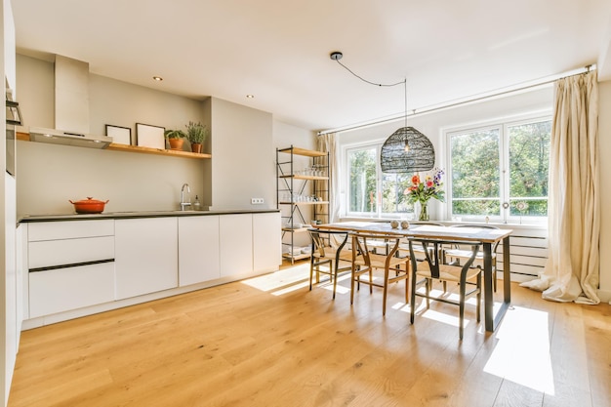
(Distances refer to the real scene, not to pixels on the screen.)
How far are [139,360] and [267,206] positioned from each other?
307 centimetres

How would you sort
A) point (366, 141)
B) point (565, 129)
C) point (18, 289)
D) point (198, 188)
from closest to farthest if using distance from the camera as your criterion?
point (18, 289)
point (565, 129)
point (198, 188)
point (366, 141)

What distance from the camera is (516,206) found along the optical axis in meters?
3.96

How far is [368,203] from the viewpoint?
569 cm

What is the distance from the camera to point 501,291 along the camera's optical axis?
338cm

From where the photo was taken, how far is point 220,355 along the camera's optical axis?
6.72ft

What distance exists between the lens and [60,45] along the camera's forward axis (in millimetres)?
2693

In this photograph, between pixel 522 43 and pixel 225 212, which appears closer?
pixel 522 43

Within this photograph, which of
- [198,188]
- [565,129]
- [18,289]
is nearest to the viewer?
[18,289]

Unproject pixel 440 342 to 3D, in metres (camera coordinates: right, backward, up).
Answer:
(1.03, -2.22, -1.06)

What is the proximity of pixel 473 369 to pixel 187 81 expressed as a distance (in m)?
3.93

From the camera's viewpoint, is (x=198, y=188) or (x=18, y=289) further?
(x=198, y=188)

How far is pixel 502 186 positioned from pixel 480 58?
1.93m

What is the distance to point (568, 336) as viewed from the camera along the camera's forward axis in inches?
89.7

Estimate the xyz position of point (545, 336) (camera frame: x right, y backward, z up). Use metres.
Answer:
(1.89, -2.29, -1.04)

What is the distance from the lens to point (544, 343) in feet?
7.14

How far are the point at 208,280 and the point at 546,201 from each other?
4.41 metres

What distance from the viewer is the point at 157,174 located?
3801 mm

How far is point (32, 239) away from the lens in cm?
245

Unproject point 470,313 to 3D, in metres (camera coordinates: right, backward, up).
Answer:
(1.58, -2.78, -1.05)

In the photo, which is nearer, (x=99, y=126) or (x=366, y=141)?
(x=99, y=126)

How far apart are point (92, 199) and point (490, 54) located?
4.28m

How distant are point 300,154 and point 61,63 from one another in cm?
359
